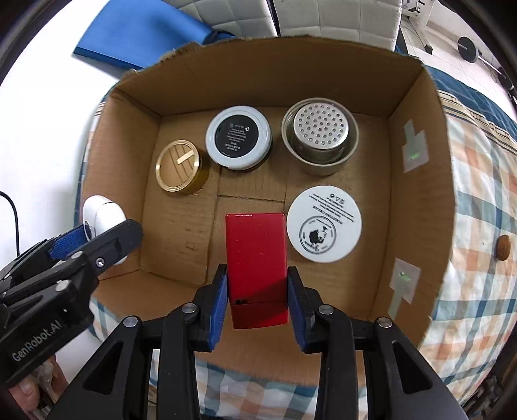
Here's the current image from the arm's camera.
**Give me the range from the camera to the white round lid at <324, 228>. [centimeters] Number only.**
16.2

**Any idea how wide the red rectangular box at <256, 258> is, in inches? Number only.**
1.3

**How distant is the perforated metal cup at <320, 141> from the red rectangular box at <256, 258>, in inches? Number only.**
4.2

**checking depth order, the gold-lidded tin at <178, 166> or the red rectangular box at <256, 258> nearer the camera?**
red rectangular box

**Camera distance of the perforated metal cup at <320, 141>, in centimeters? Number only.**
14.5

